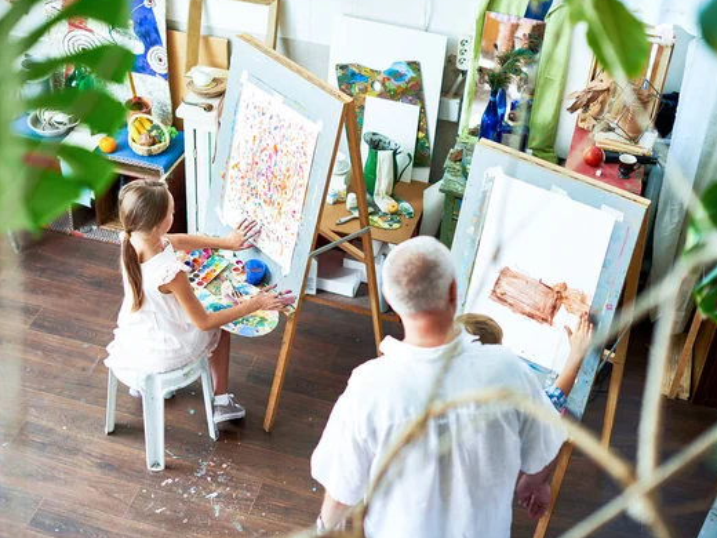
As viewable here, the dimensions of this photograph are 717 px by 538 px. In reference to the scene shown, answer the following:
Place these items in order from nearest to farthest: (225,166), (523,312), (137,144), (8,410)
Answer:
(8,410) → (523,312) → (225,166) → (137,144)

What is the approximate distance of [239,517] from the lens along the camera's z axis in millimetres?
2902

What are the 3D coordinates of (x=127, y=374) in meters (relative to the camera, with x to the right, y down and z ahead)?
(-0.71, 0.32, 2.77)

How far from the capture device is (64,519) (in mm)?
2871

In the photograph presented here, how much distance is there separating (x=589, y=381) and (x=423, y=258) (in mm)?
980

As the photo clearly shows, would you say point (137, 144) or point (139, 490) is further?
point (137, 144)

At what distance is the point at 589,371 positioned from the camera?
2514mm

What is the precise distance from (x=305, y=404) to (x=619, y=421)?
1129 millimetres

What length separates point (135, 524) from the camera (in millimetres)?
2862

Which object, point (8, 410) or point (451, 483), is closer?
point (8, 410)

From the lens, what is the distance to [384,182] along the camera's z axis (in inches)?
136

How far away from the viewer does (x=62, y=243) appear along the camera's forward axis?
3969 millimetres

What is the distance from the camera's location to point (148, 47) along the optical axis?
3.75 metres

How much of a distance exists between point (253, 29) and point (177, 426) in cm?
161

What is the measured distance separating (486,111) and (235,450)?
4.92 ft

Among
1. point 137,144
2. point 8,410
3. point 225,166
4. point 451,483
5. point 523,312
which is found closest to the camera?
point 8,410

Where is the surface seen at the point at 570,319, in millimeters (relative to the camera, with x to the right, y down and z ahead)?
(585, 139, 2511)

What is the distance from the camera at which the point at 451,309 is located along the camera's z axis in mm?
1795

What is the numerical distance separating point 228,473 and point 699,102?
6.55ft

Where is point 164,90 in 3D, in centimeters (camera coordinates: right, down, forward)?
(-83, -76, 385)

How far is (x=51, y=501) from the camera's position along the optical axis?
292cm

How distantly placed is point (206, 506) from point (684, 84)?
6.90ft
